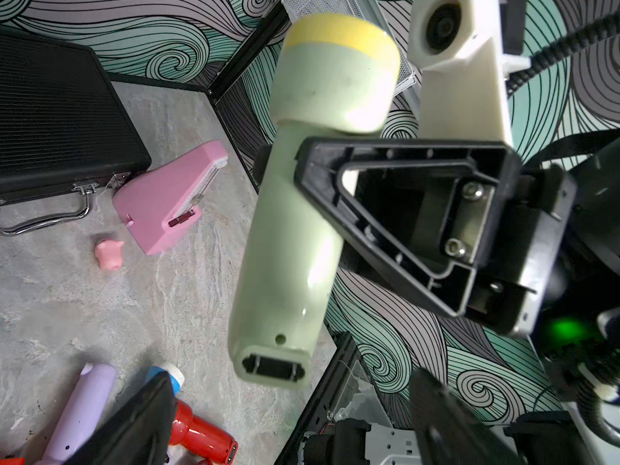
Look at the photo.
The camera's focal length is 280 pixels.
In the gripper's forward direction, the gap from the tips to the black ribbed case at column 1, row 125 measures 0.279 m.
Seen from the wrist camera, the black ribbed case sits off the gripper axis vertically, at 0.028 m up.
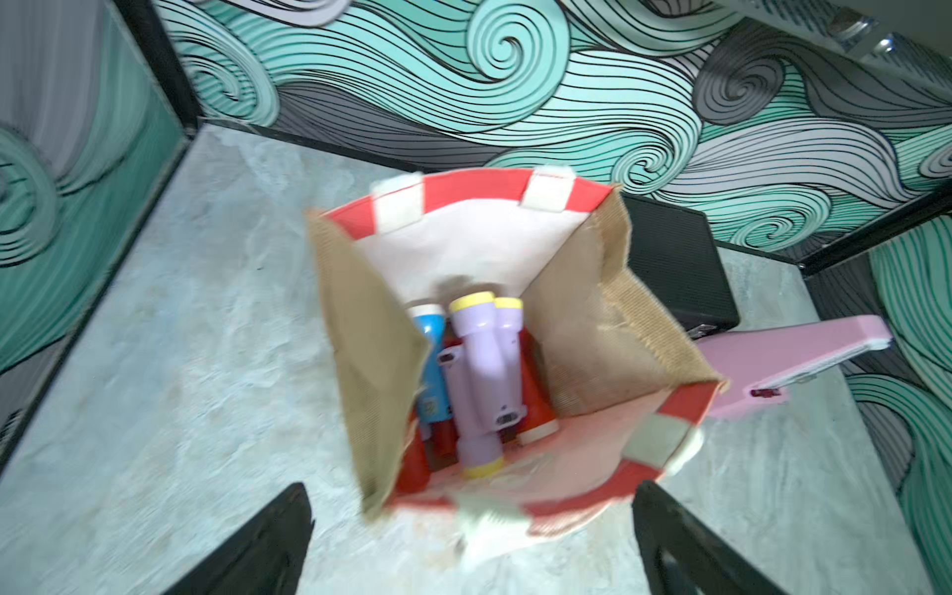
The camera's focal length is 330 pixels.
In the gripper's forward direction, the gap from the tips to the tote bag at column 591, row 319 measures 0.185 m.
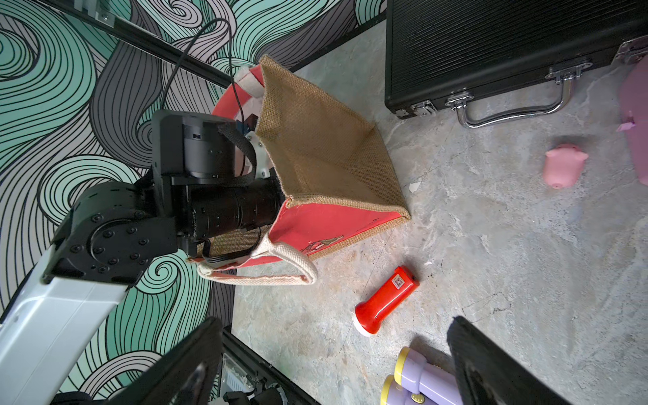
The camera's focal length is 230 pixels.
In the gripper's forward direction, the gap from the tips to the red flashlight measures 0.185 m.
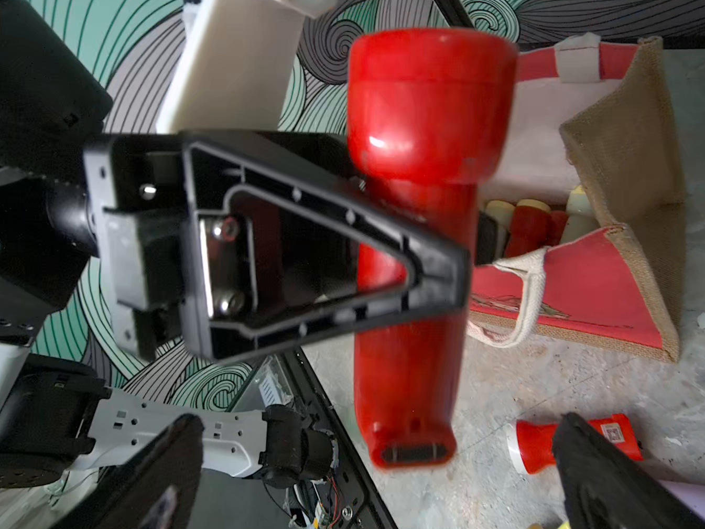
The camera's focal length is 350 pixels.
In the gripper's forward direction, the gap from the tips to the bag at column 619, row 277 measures 0.164 m.
